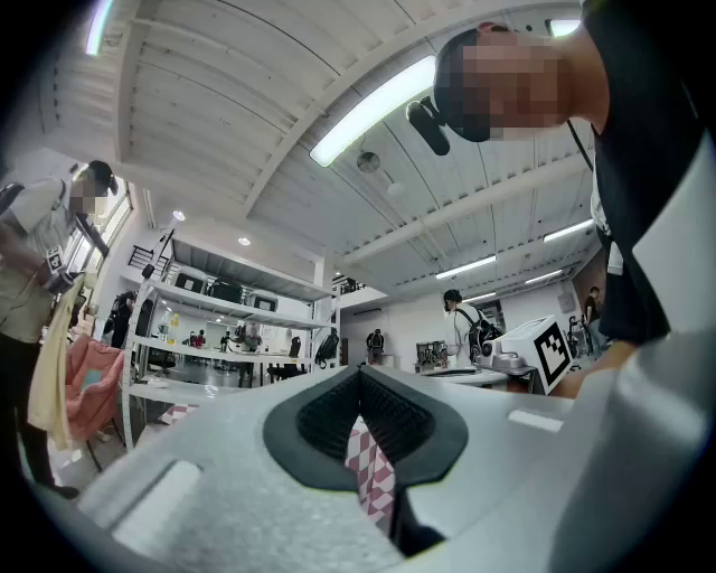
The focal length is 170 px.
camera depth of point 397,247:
335 centimeters
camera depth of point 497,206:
220 centimeters
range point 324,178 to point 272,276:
137 centimeters
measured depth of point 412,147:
154 centimeters
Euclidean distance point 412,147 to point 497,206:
186 centimeters
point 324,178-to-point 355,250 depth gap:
151 centimeters
